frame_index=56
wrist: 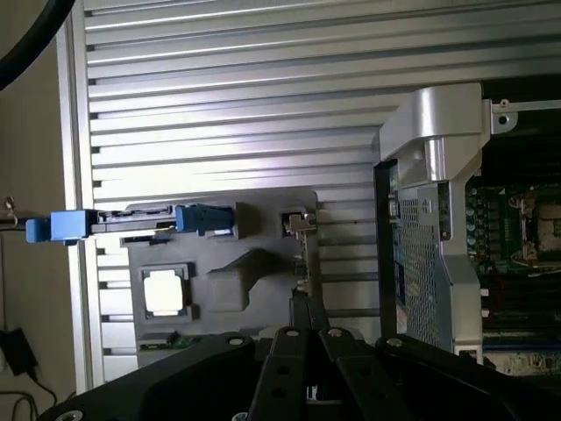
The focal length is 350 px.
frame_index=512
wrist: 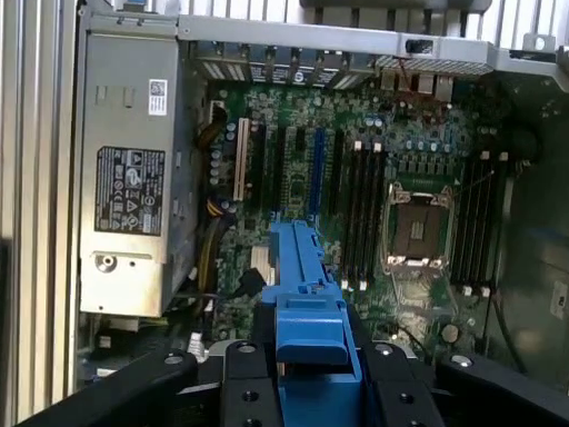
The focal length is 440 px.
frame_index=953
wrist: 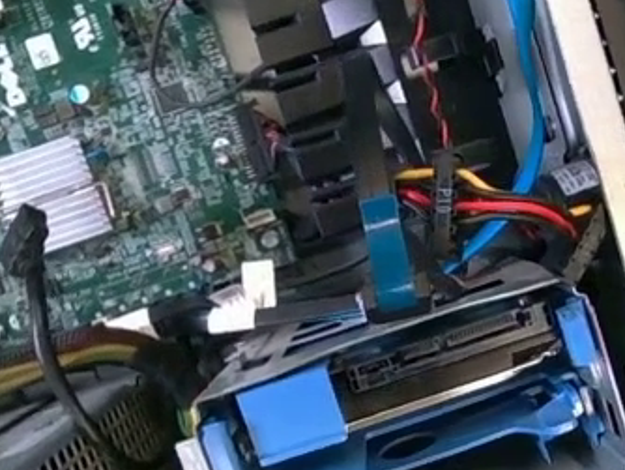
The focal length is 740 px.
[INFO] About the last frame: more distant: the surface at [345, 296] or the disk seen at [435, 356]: the surface at [345, 296]
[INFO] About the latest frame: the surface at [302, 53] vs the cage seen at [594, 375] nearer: the cage seen at [594, 375]
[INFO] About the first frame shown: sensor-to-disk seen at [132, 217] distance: 9.4 in
